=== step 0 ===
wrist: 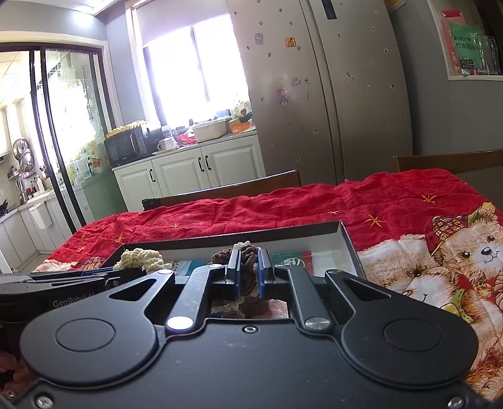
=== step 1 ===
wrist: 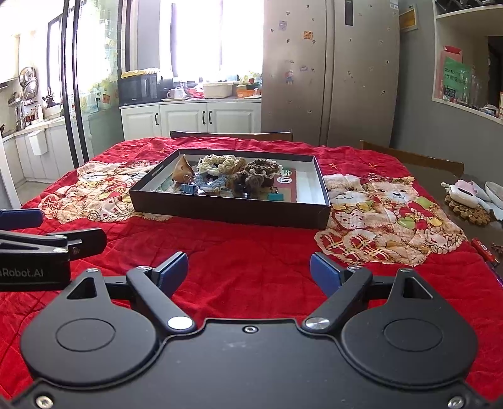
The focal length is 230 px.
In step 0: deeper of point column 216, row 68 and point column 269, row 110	Point column 216, row 68.
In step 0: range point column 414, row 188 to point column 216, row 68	198.0 cm.
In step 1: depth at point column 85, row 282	6.9 cm.
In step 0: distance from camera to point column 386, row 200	34.7 cm.
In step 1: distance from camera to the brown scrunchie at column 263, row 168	38.5 cm.
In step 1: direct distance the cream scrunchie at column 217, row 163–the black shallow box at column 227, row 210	14.0 cm.
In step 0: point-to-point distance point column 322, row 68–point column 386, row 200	98.8 cm.
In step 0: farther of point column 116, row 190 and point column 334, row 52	Point column 116, row 190.
